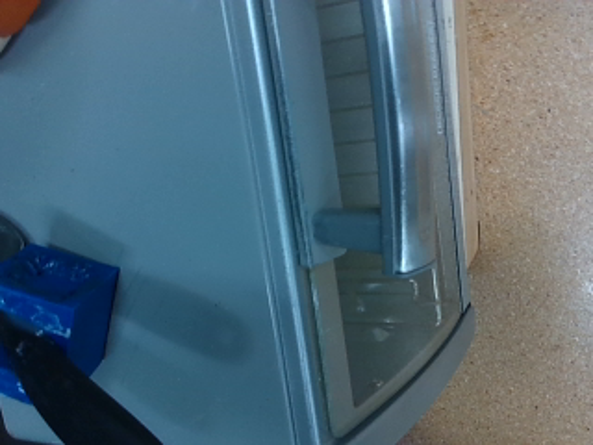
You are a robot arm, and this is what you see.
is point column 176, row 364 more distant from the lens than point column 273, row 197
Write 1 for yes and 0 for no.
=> 1
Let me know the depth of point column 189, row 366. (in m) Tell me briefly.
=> Measured from the camera, point column 189, row 366 is 0.243 m away.
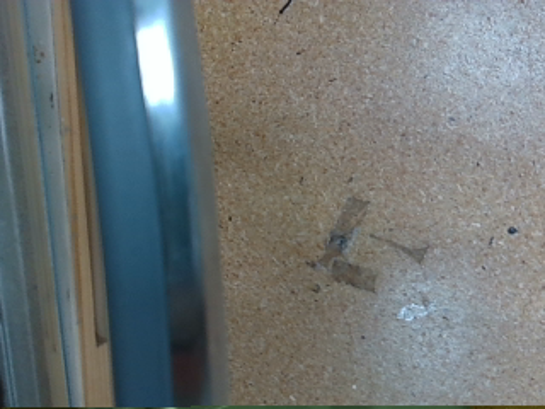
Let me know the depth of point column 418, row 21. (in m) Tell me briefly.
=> Measured from the camera, point column 418, row 21 is 0.247 m away.
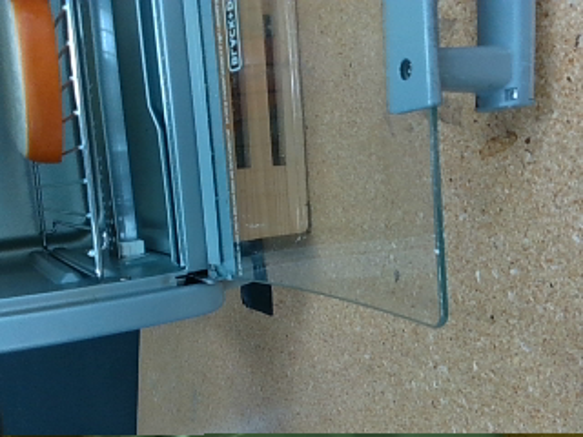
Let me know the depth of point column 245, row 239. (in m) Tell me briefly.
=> Measured from the camera, point column 245, row 239 is 0.323 m away.
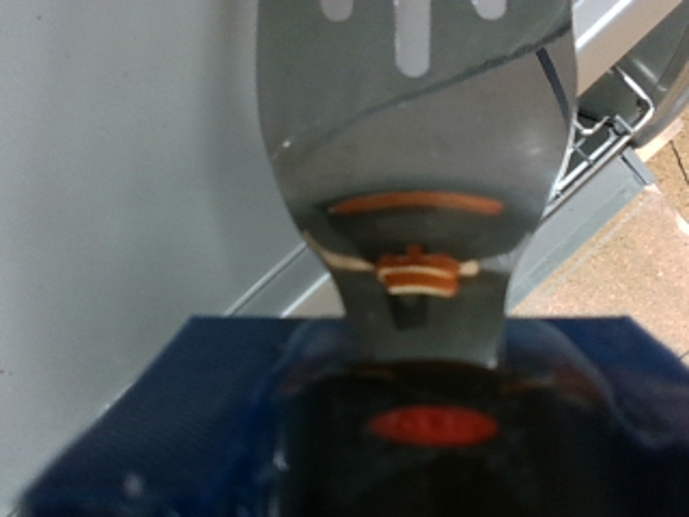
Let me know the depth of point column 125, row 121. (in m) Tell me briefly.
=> Measured from the camera, point column 125, row 121 is 0.158 m away.
